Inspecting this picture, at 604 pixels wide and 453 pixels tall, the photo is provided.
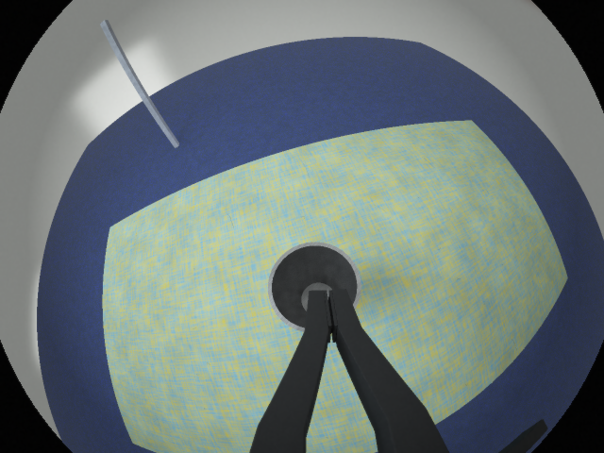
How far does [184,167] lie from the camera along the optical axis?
133.0 cm

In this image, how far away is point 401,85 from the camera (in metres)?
1.617

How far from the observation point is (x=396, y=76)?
5.677 ft

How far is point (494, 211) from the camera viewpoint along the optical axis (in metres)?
0.249

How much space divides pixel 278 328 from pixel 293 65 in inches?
113.82

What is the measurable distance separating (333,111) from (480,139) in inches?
51.24

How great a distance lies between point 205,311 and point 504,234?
507mm

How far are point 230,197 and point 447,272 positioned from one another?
0.353 m

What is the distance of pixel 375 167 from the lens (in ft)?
1.027

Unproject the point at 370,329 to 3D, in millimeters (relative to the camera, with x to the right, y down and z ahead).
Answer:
(82, 124, 209)

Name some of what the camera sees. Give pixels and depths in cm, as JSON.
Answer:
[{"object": "cup", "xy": [310, 275], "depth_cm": 20.9}]

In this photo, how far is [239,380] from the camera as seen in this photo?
0.633 feet

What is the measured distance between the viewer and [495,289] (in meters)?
0.195

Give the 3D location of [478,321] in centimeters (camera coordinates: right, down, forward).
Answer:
(25.1, 13.5, 18.3)

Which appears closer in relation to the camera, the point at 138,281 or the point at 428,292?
the point at 428,292

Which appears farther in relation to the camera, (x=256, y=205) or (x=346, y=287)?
(x=256, y=205)

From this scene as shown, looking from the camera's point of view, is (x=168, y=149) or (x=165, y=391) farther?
(x=168, y=149)

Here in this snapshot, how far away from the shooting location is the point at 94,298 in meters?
0.911
